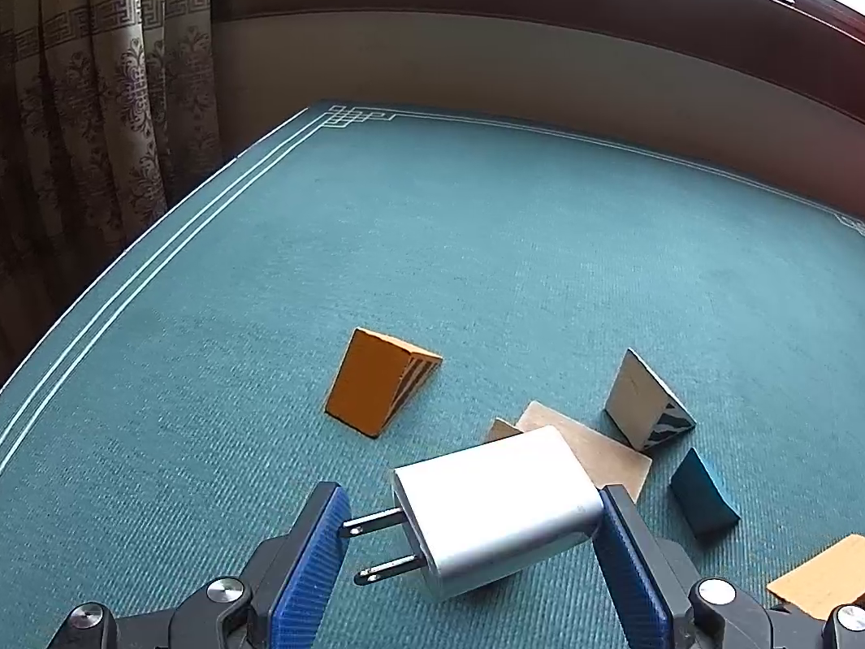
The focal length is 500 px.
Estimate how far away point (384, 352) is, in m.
0.215
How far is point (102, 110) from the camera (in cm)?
52.4
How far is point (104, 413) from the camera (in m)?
0.203
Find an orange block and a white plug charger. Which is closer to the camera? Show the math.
Orange block: pixel (378, 373), depth ≈ 21.5 cm
White plug charger: pixel (482, 512), depth ≈ 10.5 cm
Compare the depths: 10.5 < 21.5
Answer: white plug charger
